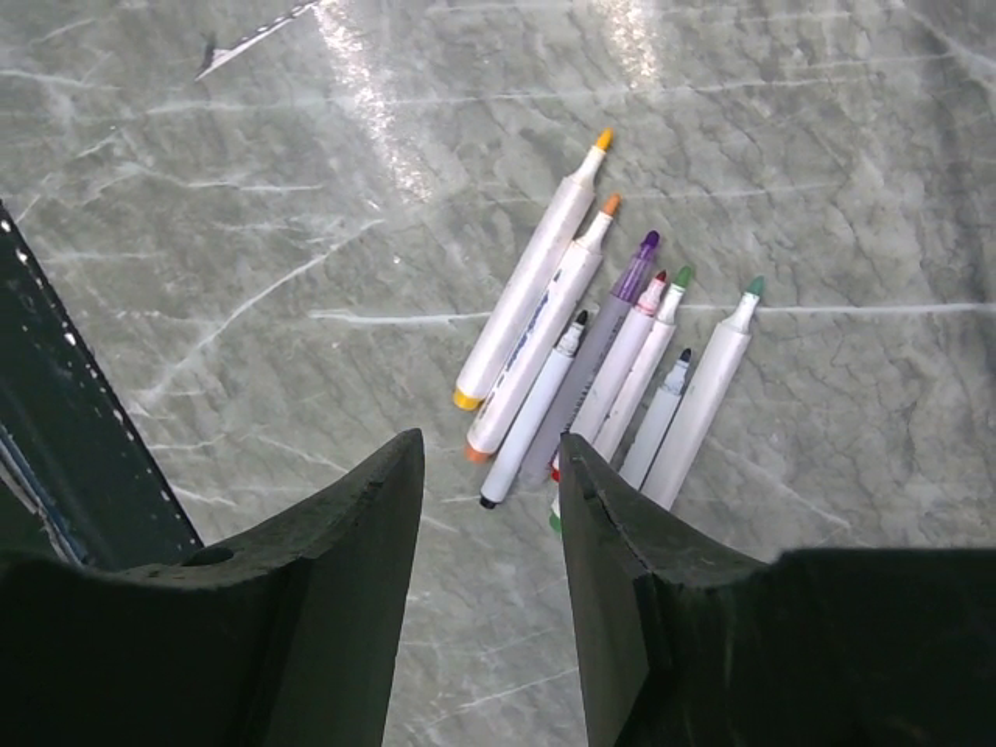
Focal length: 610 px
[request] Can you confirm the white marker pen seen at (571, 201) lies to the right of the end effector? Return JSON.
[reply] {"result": true}
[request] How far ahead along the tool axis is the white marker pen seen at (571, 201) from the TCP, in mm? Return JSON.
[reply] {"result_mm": 96}
